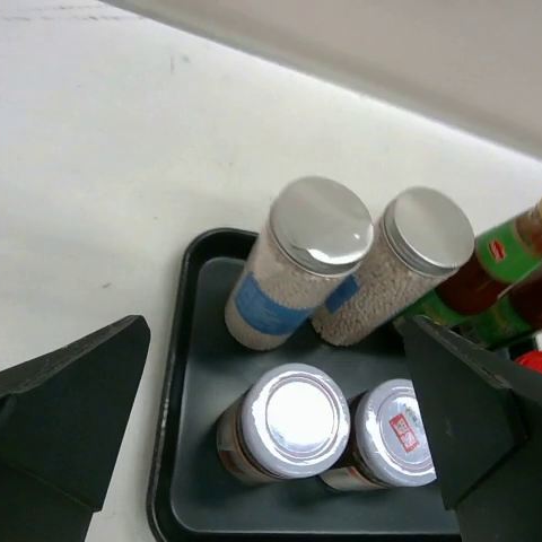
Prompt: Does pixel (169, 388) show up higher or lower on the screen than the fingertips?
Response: lower

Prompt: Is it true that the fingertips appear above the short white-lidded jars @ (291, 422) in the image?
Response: yes

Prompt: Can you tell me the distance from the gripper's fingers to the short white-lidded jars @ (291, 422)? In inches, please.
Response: 4 inches

